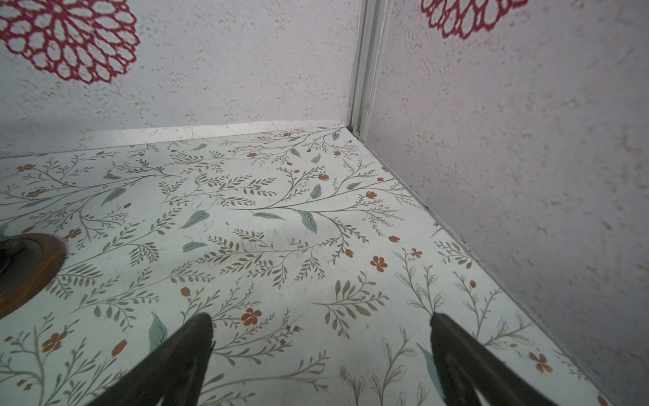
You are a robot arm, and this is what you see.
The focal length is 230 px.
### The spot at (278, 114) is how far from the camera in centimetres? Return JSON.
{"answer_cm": 47.8}

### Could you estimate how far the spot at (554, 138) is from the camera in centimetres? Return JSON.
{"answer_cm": 21.5}

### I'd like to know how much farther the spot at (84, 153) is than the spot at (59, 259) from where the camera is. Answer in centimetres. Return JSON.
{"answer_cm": 13.8}

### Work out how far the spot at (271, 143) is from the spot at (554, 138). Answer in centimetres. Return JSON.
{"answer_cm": 36.6}

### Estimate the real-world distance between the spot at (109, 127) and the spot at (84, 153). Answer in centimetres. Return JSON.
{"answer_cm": 6.9}

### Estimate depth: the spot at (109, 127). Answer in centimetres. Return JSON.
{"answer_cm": 39.2}

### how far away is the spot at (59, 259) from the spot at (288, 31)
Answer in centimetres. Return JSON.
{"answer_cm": 42.2}

